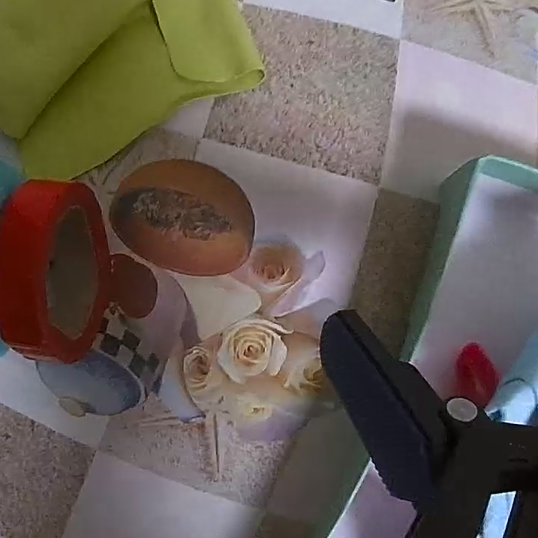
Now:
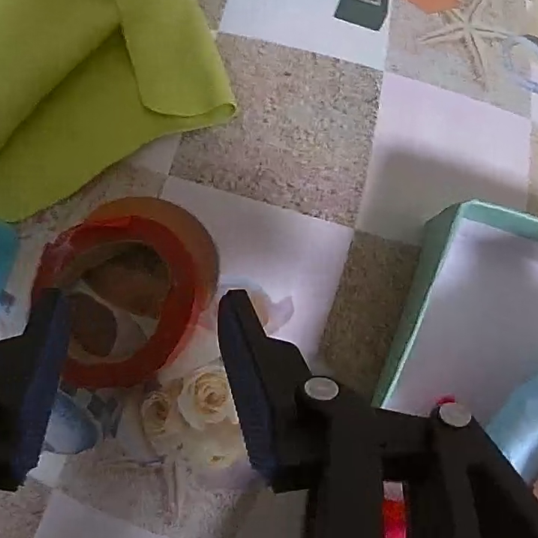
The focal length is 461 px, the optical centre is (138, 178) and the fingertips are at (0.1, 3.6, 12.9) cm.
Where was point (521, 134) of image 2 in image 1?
[529, 100]
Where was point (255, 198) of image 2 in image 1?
[285, 158]
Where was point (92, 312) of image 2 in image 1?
[131, 272]
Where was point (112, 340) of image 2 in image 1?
[153, 298]
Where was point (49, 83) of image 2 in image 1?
[83, 53]
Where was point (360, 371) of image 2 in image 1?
[388, 323]
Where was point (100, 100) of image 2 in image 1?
[133, 69]
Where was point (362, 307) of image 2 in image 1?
[387, 260]
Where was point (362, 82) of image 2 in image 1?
[380, 49]
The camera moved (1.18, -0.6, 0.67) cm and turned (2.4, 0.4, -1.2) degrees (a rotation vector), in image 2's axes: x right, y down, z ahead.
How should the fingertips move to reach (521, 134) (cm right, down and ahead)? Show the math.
In image 1: (529, 100)
Lens distortion: too large to triangulate
Depth: about 12.8 cm
Right of the camera: about 14.3 cm
Down from the camera: about -1.7 cm
Offset = (right, down, depth) - fingertips = (14.3, -1.7, 12.8) - (0.1, 3.6, 12.9) = (14.2, -5.3, -0.1) cm
Between the fingers? no
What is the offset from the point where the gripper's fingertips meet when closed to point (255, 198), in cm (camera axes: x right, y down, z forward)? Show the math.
In image 1: (285, 158)
Lens distortion: too large to triangulate
Depth: about 15.0 cm
Right of the camera = (x - centre x) * depth / focal length = (255 - 138) * 15.0 / 461 = 3.8 cm
Down from the camera = (y - centre y) * depth / focal length = (198 - 178) * 15.0 / 461 = 0.7 cm
Offset = (right, down, depth) - fingertips = (3.8, 0.7, 15.0) - (0.1, 3.6, 12.9) = (3.7, -2.9, 2.1) cm
Between the fingers? no
